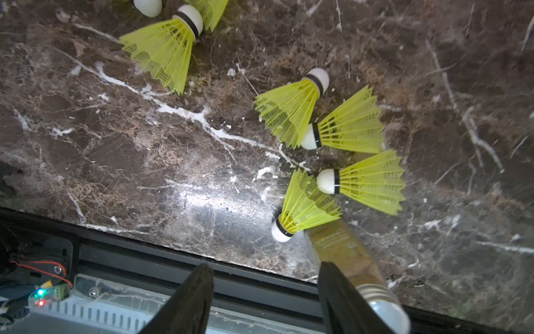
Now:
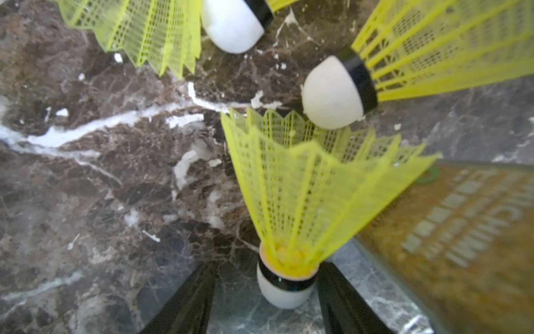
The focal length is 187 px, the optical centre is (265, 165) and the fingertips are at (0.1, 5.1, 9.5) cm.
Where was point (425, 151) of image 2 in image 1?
[341, 215]
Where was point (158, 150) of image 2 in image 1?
[256, 160]
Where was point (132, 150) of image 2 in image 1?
[247, 155]
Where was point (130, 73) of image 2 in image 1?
[261, 127]
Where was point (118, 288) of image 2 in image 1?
[213, 201]
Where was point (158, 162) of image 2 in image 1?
[254, 164]
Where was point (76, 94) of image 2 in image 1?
[237, 123]
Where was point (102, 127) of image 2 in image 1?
[240, 140]
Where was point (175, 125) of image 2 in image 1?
[268, 155]
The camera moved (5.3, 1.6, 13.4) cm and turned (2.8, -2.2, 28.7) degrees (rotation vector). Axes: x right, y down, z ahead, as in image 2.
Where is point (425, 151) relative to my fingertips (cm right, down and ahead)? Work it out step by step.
Match in image 1: (341, 215)
Lens distortion: small, but non-square pixels can throw off triangulation
Depth: about 9.4 cm
Right of the camera = (x - centre x) * depth / focal length = (425 - 265) * 9.4 / 187 = 8.0 cm
Down from the camera = (y - centre y) * depth / focal length = (151 - 165) * 9.4 / 187 = -0.7 cm
Offset = (right, down, depth) - fingertips = (8.0, -0.7, 9.4) - (0.1, 5.1, 9.5) = (7.9, -5.8, -0.1) cm
Would closing now pinch that exact spot? no
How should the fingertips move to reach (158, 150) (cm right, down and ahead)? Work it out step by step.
Match in image 1: (256, 160)
Lens distortion: small
Corrected for the turn = (256, 160) rotated by (-2.8, 2.2, -28.7) degrees = (264, 172)
Shift in x = 264 - 158 = 106 px
Pixels from centre = 264 - 265 = -1 px
Depth = (focal length * move right - pixels from centre * move ahead) / shift = (187 * 5.3 - (-1) * 13.4) / 106 = (991.1 - (-13.4)) / 106 = 1004.5 / 106 = 9.5 cm
Right of the camera = (x - centre x) * depth / focal length = (158 - 265) * 9.5 / 187 = -5.4 cm
Down from the camera = (y - centre y) * depth / focal length = (150 - 165) * 9.5 / 187 = -0.8 cm
Offset = (right, down, depth) - fingertips = (-5.4, -0.8, 9.5) - (0.1, 5.1, 9.5) = (-5.5, -5.9, 0.0) cm
Would closing now pinch that exact spot? no
